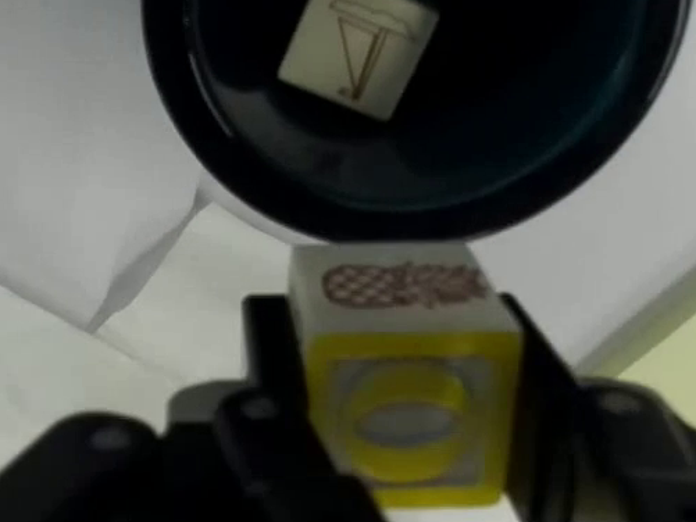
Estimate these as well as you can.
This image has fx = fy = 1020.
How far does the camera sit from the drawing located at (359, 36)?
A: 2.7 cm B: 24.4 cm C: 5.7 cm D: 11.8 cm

B

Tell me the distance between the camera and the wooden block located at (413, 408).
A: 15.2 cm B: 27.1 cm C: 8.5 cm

A

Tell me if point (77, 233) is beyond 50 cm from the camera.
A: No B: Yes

A

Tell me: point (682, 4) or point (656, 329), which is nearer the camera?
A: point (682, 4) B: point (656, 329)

A

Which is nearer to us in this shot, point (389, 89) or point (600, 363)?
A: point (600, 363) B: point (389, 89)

B

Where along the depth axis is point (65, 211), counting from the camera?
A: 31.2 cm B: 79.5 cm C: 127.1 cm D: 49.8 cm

A

